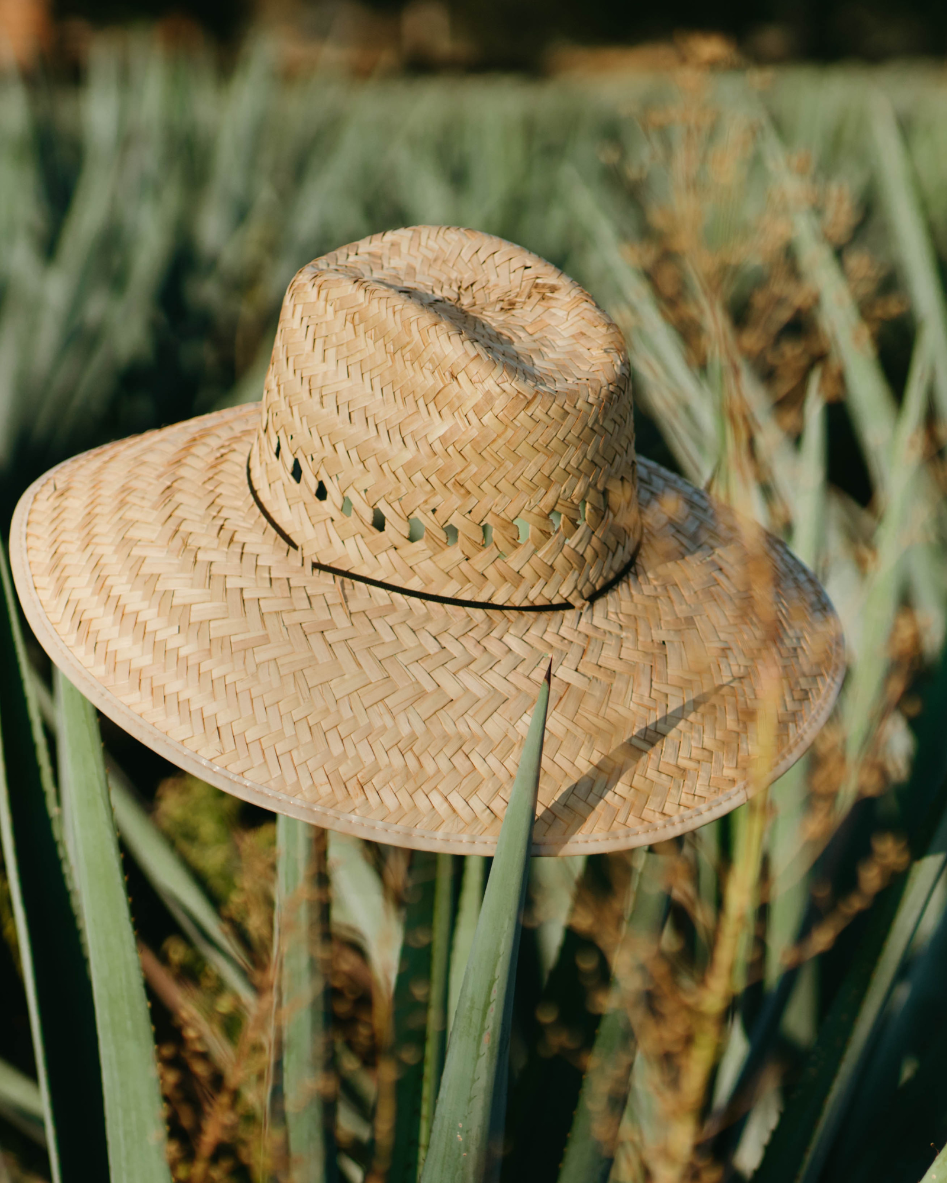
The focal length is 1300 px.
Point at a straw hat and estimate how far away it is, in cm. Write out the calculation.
Position in the image: (431, 575)
Opposite edges: (28, 492), (839, 663)
Size in pixels = √((839 - 28)² + (663 - 492)²) = 829 px
Real size ≈ 41.4 cm
Depth = focal length × real size / size in pixels = 1300 × 41.4 / 829 = 64.9 cm
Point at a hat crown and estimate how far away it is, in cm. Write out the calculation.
Position in the image: (451, 421)
Opposite edges: (287, 297), (628, 559)
Size in pixels = √((628 - 287)² + (559 - 297)²) = 430 px
Real size ≈ 21.7 cm
Depth = focal length × real size / size in pixels = 1300 × 21.7 / 430 = 65.6 cm
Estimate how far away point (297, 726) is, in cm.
59.9
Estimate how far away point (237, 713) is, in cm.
59.9
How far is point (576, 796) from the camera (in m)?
0.608
